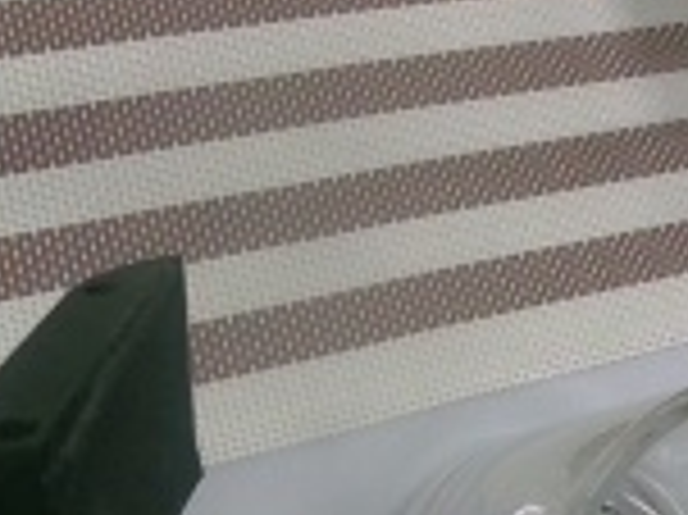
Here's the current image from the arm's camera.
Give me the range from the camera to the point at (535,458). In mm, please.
193
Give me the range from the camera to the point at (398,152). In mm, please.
202
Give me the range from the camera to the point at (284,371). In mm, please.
186
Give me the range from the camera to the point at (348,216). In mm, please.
196
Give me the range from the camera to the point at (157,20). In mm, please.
196
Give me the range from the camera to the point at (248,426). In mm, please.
182
